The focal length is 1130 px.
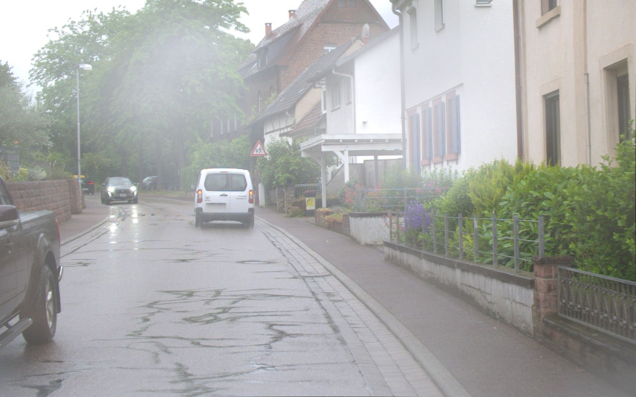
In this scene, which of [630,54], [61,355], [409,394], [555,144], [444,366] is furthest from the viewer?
[555,144]

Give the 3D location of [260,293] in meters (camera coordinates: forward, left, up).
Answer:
(15.32, 0.74, -1.33)

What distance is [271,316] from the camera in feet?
41.5

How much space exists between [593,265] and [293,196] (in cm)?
3525

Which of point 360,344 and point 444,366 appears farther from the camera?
point 360,344

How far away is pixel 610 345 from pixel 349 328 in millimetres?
4109

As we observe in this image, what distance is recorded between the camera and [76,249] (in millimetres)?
24919

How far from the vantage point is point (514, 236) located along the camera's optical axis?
12307 mm

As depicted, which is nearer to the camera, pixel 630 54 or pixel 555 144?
pixel 630 54

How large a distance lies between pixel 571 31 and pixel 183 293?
23.7 feet

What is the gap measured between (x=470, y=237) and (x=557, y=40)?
5.51 metres

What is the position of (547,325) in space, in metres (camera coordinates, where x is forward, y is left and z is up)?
(9.53, -1.94, -1.09)

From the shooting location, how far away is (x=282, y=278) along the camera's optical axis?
17.7 metres

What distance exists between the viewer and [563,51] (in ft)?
58.7

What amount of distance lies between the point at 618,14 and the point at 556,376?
7615 mm

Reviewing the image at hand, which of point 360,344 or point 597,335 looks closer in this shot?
point 597,335

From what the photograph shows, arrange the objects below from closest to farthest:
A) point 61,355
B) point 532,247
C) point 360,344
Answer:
point 61,355 → point 360,344 → point 532,247

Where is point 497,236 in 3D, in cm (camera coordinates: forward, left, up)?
(1297, -207, -48)

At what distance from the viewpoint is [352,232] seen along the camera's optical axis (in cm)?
2868

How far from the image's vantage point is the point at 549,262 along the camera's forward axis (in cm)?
984

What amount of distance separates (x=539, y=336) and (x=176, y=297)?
237 inches

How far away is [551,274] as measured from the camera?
31.2 feet

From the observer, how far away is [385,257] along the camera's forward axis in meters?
21.5
